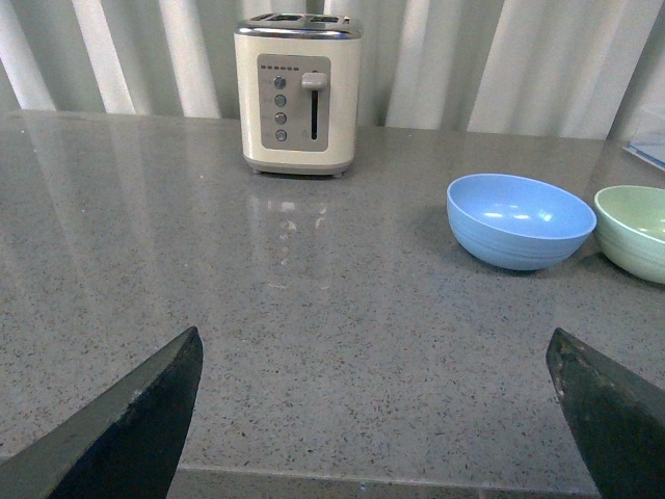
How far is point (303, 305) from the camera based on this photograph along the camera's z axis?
0.34 meters

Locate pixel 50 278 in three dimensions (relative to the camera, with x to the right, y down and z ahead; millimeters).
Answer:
(-246, 19, 359)

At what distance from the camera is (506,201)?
447 mm

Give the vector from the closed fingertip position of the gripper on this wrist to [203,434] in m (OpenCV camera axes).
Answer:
(-0.083, 0.081, 0.135)

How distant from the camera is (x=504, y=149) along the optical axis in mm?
725

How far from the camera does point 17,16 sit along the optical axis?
2.345 ft

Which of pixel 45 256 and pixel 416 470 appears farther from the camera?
pixel 45 256

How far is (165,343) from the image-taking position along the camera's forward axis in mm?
296

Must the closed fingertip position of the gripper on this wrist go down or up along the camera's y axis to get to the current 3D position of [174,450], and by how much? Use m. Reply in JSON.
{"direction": "down", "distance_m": 0.020}

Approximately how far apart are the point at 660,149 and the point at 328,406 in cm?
73.8

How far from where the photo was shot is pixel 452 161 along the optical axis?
65.7cm

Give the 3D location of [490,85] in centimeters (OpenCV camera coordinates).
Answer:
(28.4, -30.4, 73.7)

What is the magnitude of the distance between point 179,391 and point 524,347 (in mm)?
282

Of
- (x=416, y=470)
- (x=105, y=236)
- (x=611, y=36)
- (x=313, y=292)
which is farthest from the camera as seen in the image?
(x=611, y=36)

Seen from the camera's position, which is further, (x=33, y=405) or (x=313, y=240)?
(x=313, y=240)

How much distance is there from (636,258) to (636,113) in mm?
567

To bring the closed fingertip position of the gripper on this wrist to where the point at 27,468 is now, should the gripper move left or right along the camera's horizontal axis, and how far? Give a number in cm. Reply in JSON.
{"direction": "left", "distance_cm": 5.3}

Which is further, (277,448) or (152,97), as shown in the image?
(152,97)

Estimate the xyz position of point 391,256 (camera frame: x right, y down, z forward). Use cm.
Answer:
(5.8, 0.0, 40.6)

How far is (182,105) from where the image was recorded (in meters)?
0.80

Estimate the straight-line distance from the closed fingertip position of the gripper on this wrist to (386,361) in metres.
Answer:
0.20

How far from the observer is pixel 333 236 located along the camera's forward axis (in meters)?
0.44

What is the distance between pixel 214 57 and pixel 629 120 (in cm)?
78.0

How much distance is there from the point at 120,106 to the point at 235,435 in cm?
78.7

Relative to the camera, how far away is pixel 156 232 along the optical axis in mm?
432

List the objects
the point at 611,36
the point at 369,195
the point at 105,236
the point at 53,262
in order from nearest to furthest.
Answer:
the point at 53,262, the point at 105,236, the point at 369,195, the point at 611,36

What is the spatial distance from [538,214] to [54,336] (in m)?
0.45
